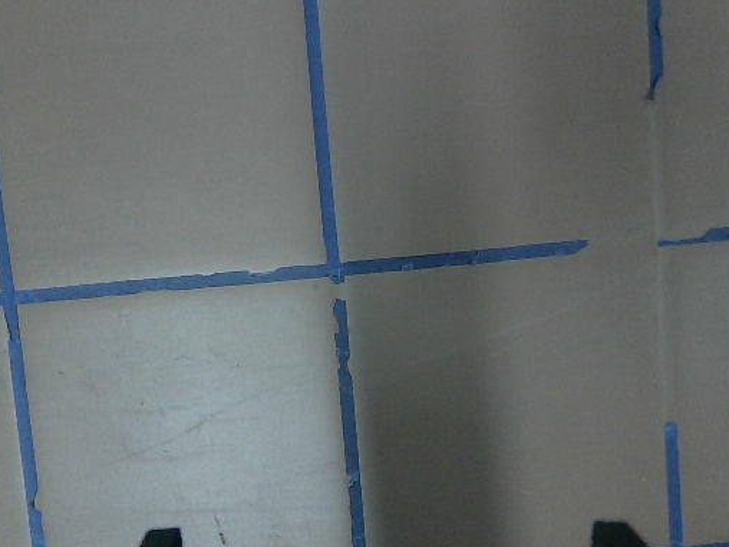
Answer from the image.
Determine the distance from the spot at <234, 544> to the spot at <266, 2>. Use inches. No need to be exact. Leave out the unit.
16
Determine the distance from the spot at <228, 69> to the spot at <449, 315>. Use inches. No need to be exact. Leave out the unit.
9
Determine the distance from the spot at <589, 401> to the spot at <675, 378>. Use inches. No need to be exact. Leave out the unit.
3
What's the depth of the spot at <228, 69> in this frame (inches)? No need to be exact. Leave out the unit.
19
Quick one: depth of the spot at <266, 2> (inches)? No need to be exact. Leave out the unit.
19
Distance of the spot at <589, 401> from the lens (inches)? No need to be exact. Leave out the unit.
20
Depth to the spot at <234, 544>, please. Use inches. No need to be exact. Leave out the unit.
19
